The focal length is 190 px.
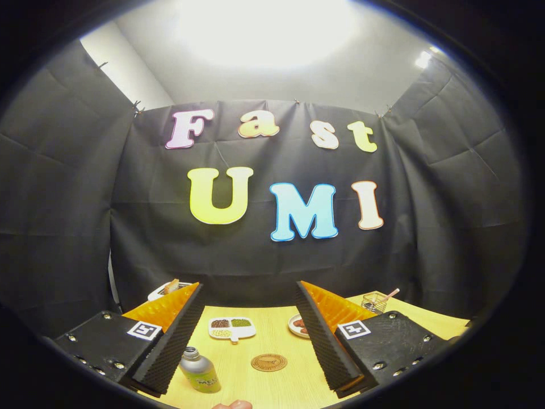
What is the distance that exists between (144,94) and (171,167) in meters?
1.247

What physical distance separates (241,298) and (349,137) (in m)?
1.168

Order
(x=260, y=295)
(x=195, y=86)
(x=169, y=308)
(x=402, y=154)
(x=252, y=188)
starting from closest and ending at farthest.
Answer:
1. (x=169, y=308)
2. (x=260, y=295)
3. (x=252, y=188)
4. (x=402, y=154)
5. (x=195, y=86)

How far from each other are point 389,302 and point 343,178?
73.4cm

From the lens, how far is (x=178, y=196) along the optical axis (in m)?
0.774

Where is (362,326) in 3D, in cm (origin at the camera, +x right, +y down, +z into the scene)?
(4.8, 6.8, 6.5)

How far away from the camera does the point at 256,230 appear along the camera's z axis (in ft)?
2.572

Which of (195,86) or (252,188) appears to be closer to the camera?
(252,188)

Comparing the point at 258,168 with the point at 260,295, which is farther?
the point at 258,168

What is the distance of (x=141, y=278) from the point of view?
2.097 feet

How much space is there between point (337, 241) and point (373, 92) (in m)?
2.127

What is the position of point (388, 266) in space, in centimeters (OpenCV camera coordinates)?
(65.7, 38.1, 83.8)

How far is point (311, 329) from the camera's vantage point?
0.092 m

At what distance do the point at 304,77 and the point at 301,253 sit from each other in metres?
1.980

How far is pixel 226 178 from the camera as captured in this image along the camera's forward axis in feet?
2.746

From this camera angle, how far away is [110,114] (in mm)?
648

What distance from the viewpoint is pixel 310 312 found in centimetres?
10.2

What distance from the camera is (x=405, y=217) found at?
0.896 m

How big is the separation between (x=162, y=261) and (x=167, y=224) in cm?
19.2

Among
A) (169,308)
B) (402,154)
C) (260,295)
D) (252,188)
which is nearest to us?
(169,308)

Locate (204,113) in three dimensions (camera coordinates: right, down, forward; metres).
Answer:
(-0.394, -0.641, 0.946)

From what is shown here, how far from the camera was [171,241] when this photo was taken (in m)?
0.714

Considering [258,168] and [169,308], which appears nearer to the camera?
[169,308]
